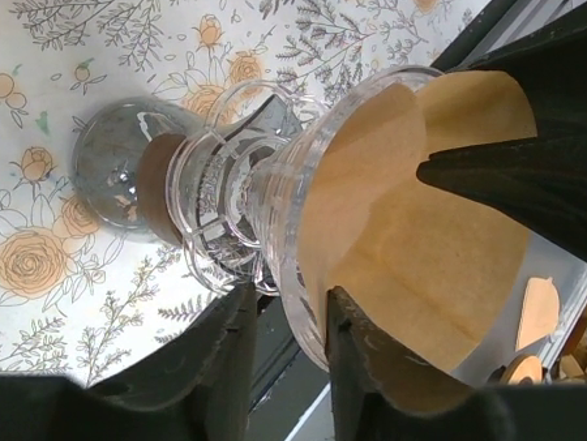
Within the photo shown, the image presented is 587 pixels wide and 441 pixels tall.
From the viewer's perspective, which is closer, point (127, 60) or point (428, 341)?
point (428, 341)

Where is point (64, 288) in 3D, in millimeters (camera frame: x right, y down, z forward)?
(-139, 42, 307)

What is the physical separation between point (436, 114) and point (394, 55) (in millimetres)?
323

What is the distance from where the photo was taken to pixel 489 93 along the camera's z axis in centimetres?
16.5

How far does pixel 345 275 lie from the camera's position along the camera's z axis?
0.592 ft

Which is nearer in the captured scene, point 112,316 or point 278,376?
point 112,316

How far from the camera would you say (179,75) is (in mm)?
331

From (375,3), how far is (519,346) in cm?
56.3

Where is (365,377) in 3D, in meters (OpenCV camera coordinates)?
(0.011, 0.024, 0.079)

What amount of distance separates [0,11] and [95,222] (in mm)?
124

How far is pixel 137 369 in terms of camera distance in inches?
3.25

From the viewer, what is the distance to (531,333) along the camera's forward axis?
0.771 m

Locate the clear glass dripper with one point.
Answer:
(268, 191)

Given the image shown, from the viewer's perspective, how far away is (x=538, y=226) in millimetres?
170

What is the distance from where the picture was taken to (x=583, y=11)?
150 millimetres

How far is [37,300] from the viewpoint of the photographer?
298 millimetres

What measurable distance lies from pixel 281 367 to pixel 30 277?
223 mm

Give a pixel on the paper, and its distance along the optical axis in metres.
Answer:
(424,223), 0.190 metres

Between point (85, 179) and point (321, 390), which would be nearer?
point (85, 179)
